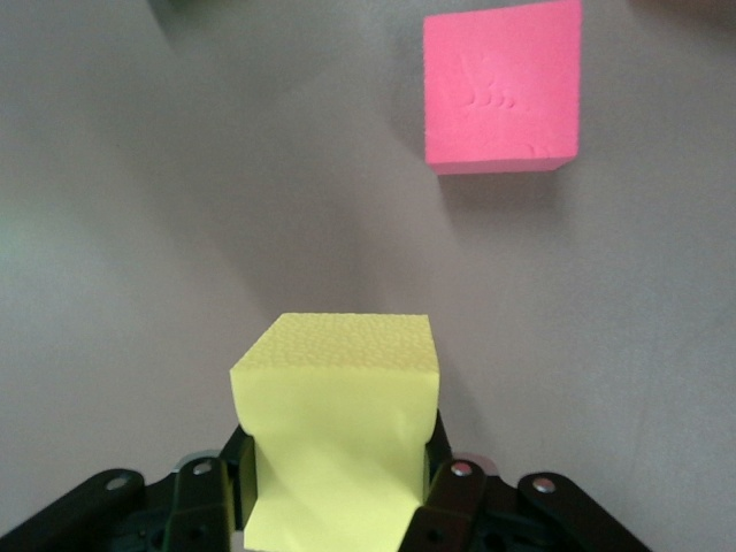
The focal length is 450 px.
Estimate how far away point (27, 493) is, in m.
0.353
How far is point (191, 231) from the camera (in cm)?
28.7
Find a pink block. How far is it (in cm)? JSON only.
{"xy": [501, 68], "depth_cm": 17.9}
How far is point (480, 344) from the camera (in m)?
0.255
